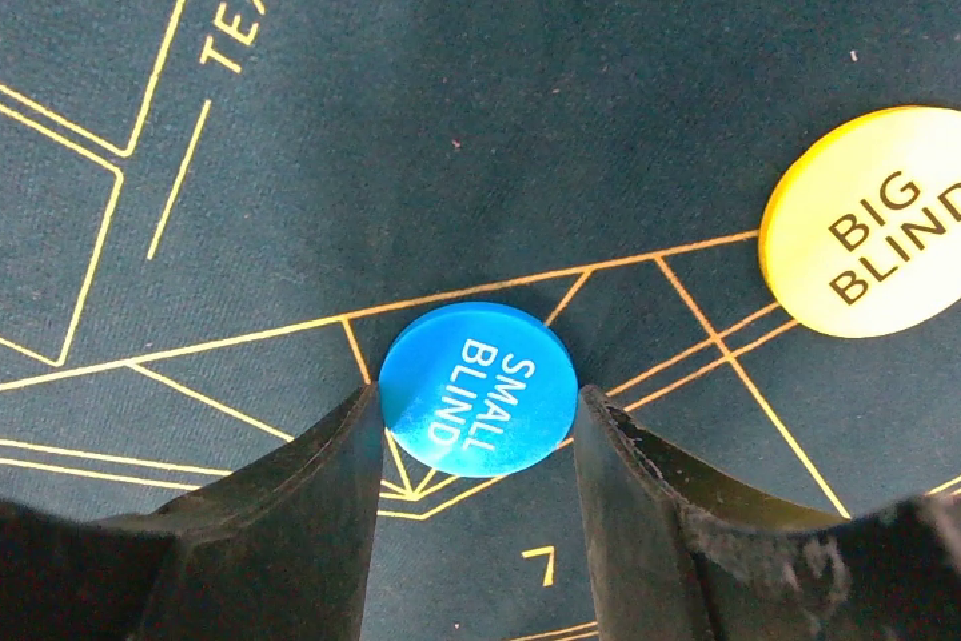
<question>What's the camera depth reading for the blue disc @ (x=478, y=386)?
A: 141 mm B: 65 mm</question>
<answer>A</answer>
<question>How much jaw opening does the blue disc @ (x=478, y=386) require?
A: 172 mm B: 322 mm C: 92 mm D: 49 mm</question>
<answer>D</answer>
